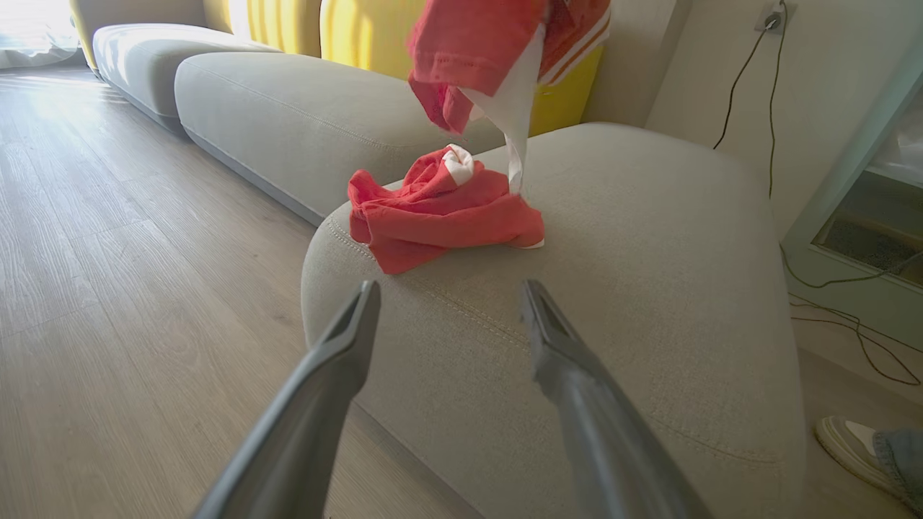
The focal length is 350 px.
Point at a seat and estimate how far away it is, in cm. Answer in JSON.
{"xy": [649, 238], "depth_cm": 41.9}
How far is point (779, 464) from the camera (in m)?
0.255
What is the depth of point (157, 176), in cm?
117.0
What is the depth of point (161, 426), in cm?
51.6
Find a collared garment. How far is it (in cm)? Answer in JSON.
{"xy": [439, 213], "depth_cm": 33.7}
